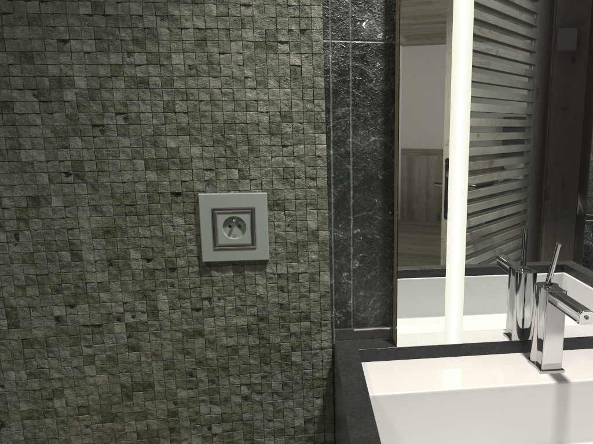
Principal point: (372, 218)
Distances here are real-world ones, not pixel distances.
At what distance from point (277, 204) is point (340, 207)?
0.39ft

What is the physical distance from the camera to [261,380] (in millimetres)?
1014

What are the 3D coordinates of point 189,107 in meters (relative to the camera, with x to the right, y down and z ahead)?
(-0.33, -0.20, 0.90)

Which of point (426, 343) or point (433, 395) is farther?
point (426, 343)

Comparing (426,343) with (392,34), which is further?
(426,343)

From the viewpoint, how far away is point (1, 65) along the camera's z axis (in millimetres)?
852

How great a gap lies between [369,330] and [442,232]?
0.25 metres

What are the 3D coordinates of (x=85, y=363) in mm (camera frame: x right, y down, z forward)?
(-543, 277, 960)

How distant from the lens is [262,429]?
1030 millimetres

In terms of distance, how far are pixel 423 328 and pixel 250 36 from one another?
2.07ft

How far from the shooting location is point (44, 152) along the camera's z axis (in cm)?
88

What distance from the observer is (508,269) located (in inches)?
39.1

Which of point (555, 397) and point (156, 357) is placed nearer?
point (555, 397)

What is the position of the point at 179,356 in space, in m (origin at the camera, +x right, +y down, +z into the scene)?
(-0.37, 0.27, 0.98)

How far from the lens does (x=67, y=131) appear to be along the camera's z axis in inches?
34.8

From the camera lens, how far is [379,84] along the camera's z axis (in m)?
0.94

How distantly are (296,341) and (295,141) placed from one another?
1.30 ft

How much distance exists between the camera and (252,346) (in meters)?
1.00

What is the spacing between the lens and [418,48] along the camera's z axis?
35.3 inches

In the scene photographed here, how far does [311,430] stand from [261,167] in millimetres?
549

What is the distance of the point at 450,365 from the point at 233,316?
43 cm
